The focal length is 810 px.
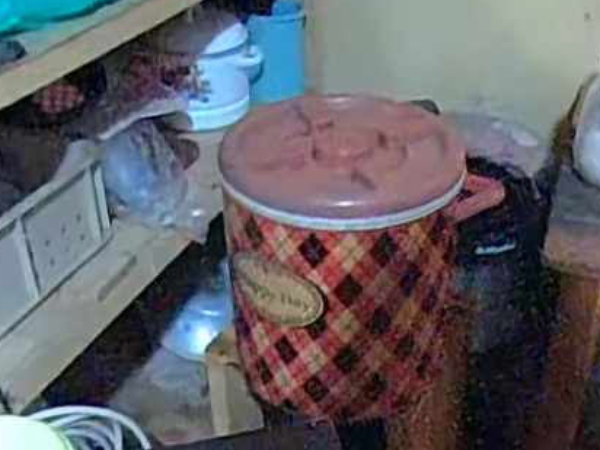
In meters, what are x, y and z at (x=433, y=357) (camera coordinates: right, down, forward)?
(0.158, 0.157, 0.953)

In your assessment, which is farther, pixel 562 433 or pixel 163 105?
pixel 163 105

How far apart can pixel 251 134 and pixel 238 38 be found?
0.51 meters

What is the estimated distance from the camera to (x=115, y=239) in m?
1.13

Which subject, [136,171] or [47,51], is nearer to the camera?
[47,51]

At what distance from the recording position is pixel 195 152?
4.419 feet

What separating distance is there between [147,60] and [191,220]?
24.6cm

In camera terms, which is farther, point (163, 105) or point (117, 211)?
point (163, 105)

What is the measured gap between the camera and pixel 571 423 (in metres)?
1.01

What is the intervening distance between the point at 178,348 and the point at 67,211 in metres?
0.66

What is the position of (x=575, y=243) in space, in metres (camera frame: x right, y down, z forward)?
(0.365, 0.025, 1.053)

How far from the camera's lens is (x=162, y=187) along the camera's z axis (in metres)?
1.26

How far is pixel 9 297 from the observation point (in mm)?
1003

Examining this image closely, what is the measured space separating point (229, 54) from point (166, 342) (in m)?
0.60

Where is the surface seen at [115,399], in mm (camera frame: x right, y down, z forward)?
(-361, 343, 1615)

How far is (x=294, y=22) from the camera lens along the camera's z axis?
4.968ft

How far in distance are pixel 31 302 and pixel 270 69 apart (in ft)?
2.29

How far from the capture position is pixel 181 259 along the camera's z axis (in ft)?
4.13

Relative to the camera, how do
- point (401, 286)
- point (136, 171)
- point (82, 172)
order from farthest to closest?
point (136, 171), point (82, 172), point (401, 286)

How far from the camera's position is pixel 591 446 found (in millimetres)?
1031

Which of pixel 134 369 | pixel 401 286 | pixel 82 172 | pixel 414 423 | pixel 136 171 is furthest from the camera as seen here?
pixel 134 369

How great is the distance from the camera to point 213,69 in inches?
54.67

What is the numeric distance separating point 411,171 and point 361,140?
7.8cm
